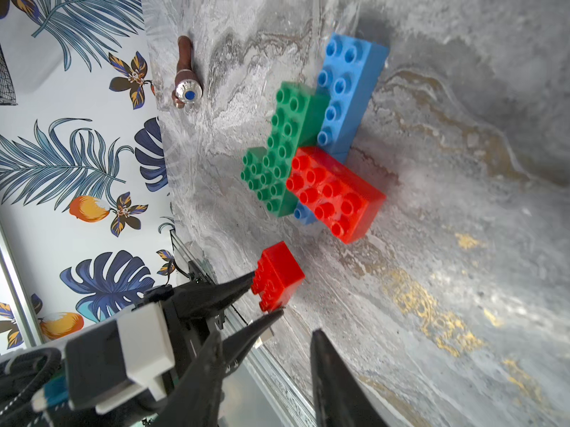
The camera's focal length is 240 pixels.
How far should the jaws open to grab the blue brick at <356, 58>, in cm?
That'd be about 3.5 cm.
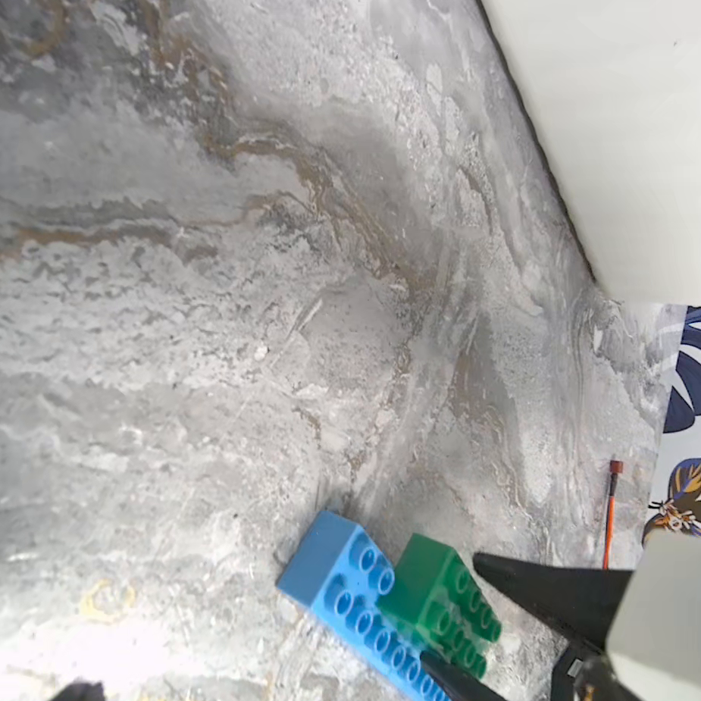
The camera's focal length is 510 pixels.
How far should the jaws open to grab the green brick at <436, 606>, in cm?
That'd be about 3.2 cm.
